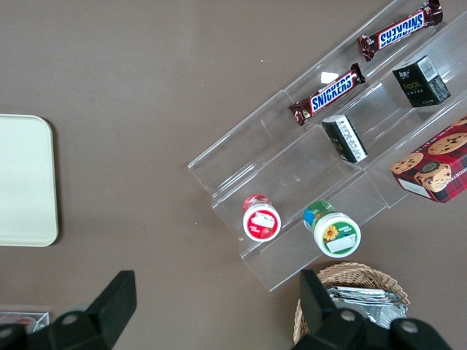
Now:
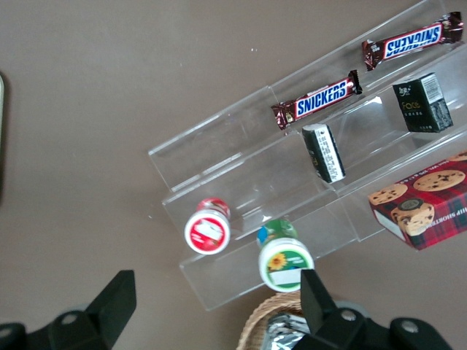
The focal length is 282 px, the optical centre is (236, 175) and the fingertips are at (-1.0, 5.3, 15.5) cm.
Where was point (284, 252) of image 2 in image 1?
[335, 224]
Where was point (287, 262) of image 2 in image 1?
[338, 231]
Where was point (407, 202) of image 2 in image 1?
[426, 166]
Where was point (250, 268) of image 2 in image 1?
[301, 247]
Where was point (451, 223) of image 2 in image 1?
[466, 176]
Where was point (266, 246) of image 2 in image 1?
[318, 223]
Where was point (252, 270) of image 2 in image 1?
[302, 248]
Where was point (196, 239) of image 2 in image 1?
[254, 230]
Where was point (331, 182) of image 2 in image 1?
[357, 162]
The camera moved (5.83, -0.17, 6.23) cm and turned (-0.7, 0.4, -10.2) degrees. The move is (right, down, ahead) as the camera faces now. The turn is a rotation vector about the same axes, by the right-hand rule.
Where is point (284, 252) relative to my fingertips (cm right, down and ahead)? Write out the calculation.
In image 1: (335, 224)
Lens distortion: small
Corrected for the turn = (335, 224) rotated by (0.7, -0.4, 10.2) degrees = (323, 237)
Shift in x = 323 − 284 = 39 px
Pixels from centre = 323 − 236 = 87 px
Depth = (focal length × move right − pixels from centre × move ahead) / shift = (282 × 5.83 − 87 × 6.23) / 39 = (1644.06 − 542.01) / 39 = 1102.05 / 39 = 28.3 cm
Right of the camera = (x − centre x) × depth / focal length = (284 − 236) × 28.3 / 282 = 4.8 cm
Down from the camera = (y − centre y) × depth / focal length = (252 − 175) × 28.3 / 282 = 7.7 cm
Offset = (right, down, depth) − fingertips = (4.8, 7.7, 28.3) − (-1.0, 5.3, 15.5) = (5.8, 2.4, 12.8) cm
Between the fingers? no
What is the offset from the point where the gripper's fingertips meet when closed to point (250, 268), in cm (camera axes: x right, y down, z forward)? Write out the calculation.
In image 1: (301, 247)
Lens distortion: small
Corrected for the turn = (301, 247) rotated by (0.7, -0.4, 10.2) degrees = (285, 253)
Shift in x = 285 − 250 = 35 px
Pixels from centre = 285 − 236 = 49 px
Depth = (focal length × move right − pixels from centre × move ahead) / shift = (282 × 5.83 − 49 × 6.23) / 35 = (1644.06 − 305.27) / 35 = 1338.79 / 35 = 38.3 cm
Right of the camera = (x − centre x) × depth / focal length = (250 − 236) × 38.3 / 282 = 1.9 cm
Down from the camera = (y − centre y) × depth / focal length = (268 − 175) × 38.3 / 282 = 12.6 cm
Offset = (right, down, depth) − fingertips = (1.9, 12.6, 38.3) − (-1.0, 5.3, 15.5) = (2.9, 7.3, 22.8) cm
Between the fingers? no
